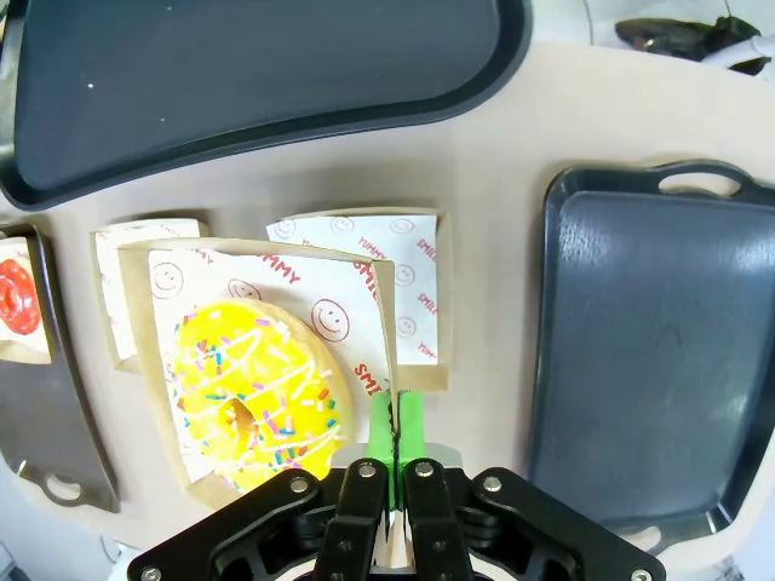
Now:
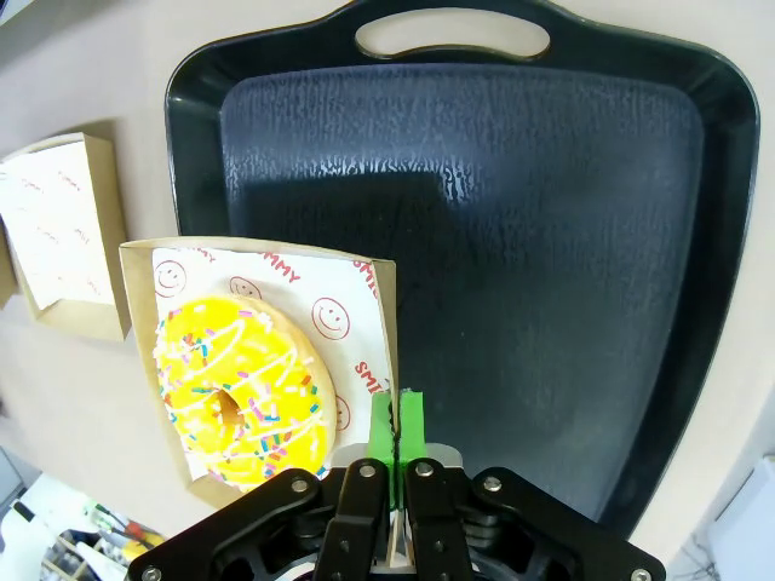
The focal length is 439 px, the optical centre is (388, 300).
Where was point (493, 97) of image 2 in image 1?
[708, 217]
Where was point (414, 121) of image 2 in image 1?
[674, 230]
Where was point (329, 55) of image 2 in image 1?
[639, 187]
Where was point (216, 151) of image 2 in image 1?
[555, 240]
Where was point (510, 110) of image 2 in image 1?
[715, 224]
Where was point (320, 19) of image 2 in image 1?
[651, 168]
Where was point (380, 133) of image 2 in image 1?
[657, 236]
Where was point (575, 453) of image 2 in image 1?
[726, 421]
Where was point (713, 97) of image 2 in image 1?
out of view
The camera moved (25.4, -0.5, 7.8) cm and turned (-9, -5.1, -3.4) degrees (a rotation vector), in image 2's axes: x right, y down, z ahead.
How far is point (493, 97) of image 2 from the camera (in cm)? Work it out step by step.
In image 1: (708, 217)
Lens distortion: too large to triangulate
Estimated depth ≈ 18.2 cm
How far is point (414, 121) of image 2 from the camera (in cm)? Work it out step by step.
In image 1: (674, 230)
Lens distortion: too large to triangulate
Estimated depth ≈ 19.4 cm
